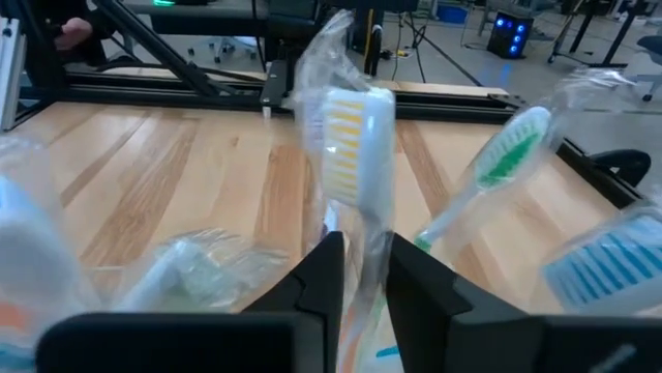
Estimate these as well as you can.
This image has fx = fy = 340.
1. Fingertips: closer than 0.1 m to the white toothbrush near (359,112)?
yes
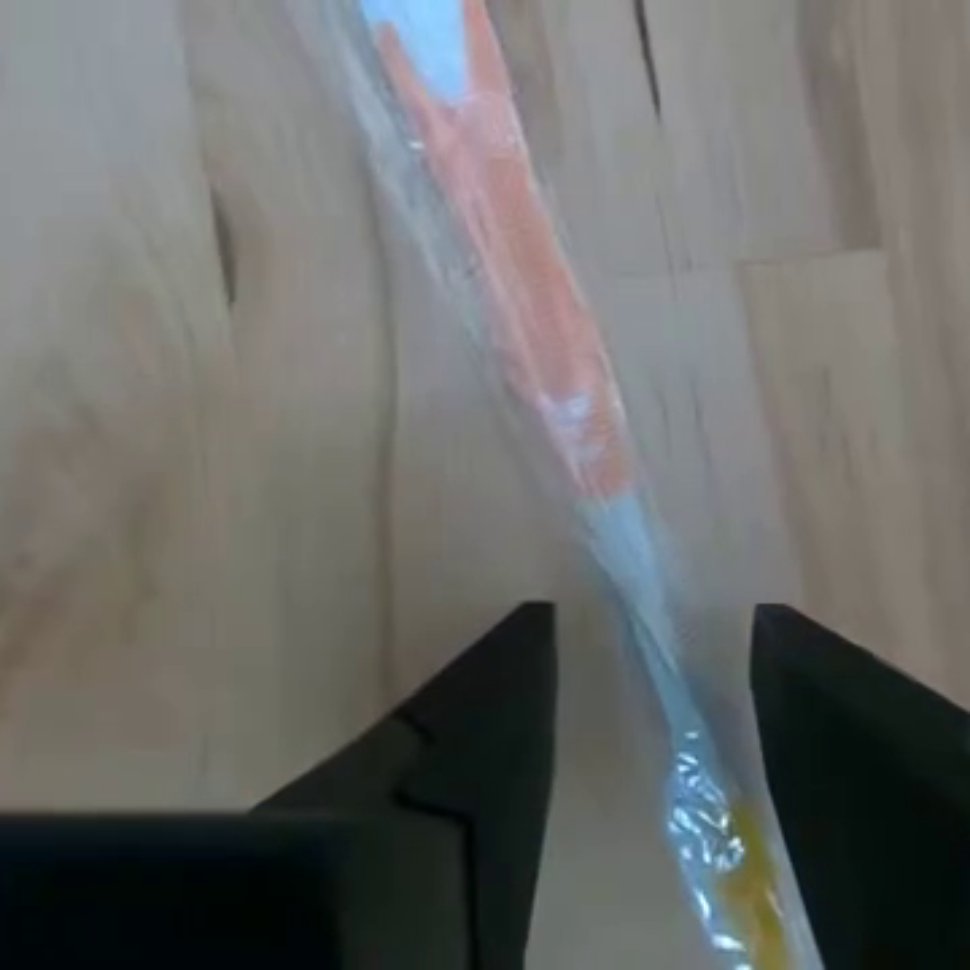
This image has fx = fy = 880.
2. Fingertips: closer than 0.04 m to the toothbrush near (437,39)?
no
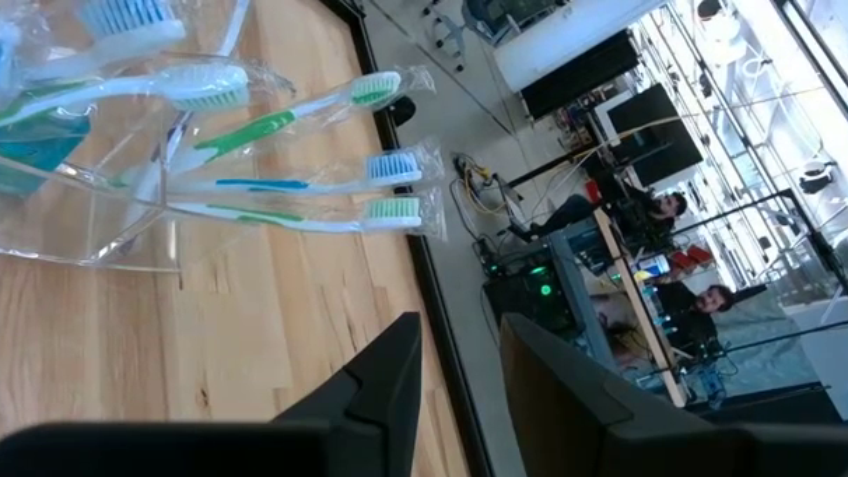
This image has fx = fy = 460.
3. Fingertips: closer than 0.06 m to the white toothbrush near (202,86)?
no
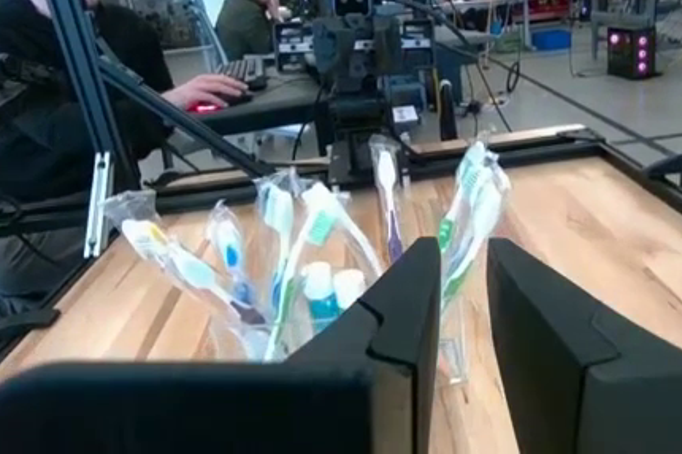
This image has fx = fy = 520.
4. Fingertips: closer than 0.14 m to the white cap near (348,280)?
no
